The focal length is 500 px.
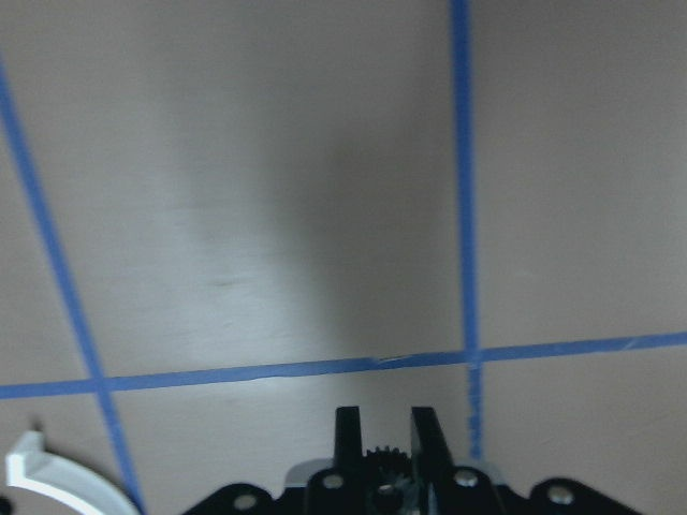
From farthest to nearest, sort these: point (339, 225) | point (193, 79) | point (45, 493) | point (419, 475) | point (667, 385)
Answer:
point (667, 385), point (45, 493), point (339, 225), point (193, 79), point (419, 475)

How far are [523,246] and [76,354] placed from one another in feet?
0.93

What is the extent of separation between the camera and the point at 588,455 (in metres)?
0.35

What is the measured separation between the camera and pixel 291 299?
0.995 feet

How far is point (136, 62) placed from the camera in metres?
0.26

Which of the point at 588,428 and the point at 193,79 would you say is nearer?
the point at 193,79

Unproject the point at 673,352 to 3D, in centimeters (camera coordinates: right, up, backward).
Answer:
(21.6, -6.2, -32.8)

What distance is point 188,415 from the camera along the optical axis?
32.7 cm

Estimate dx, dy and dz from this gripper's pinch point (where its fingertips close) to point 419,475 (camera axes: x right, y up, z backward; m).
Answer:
(0.009, -0.005, 0.017)

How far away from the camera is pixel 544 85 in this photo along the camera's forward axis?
0.881 ft

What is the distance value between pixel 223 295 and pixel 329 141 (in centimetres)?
11.1

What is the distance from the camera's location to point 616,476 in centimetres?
36.1

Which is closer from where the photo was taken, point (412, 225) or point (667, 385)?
point (412, 225)

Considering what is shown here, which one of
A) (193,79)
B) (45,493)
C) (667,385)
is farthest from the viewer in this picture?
(667,385)

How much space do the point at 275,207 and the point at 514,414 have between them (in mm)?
213

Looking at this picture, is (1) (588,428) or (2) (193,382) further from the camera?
(1) (588,428)

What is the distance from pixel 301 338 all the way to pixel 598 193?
197 mm

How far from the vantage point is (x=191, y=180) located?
27.7 cm

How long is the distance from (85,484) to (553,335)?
1.055 feet

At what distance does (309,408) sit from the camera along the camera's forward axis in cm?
33.0

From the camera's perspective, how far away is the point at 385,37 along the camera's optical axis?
0.26m

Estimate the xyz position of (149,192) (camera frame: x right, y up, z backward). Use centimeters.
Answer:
(-11.0, 3.7, -27.8)

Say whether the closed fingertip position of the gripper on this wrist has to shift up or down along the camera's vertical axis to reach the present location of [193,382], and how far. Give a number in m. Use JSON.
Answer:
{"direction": "down", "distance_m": 0.021}

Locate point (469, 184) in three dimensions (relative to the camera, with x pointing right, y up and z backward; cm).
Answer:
(7.0, 4.3, -28.5)

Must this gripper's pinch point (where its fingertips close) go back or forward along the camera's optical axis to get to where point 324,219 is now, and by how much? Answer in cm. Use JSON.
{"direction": "forward", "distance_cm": 12.7}

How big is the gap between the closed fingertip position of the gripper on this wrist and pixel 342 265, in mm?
148
